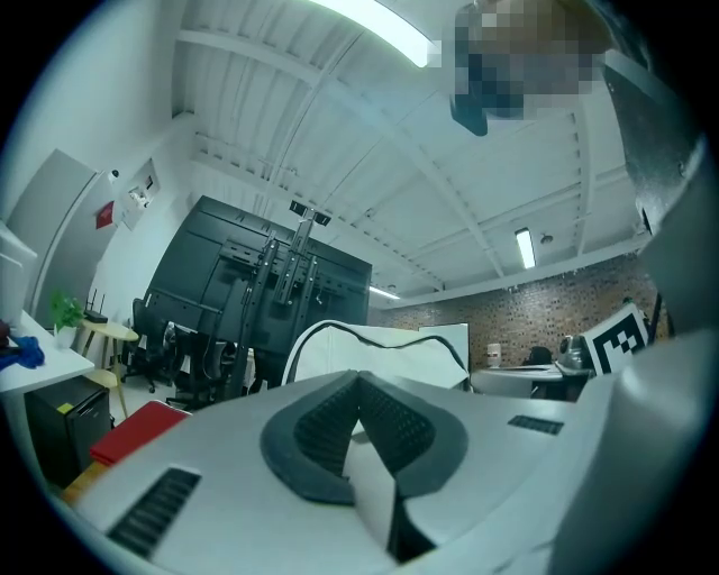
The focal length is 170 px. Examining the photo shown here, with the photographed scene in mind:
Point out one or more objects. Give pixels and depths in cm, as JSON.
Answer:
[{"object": "backpack", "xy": [376, 350], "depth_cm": 26.0}]

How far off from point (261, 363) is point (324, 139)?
7.732ft

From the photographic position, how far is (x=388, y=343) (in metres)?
0.293

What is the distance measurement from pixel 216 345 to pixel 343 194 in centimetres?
229.2

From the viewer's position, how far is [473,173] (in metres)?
1.520

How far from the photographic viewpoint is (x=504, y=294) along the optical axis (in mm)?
3031

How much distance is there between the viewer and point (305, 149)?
5.096 feet

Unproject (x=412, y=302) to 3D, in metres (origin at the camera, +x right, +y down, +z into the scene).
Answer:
(1.551, 0.504, 4.753)

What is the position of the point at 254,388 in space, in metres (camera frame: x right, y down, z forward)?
(-0.972, 0.959, 1.292)

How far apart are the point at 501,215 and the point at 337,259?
8.251 ft

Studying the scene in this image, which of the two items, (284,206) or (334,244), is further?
(334,244)

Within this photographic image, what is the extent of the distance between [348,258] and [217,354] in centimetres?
147.2

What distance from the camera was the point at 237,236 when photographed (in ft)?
2.501

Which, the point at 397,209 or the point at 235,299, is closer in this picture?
the point at 235,299

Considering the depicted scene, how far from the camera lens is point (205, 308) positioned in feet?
1.961

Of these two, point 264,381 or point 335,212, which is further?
point 335,212

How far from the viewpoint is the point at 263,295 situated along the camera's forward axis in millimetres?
725

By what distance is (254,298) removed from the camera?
0.635 m
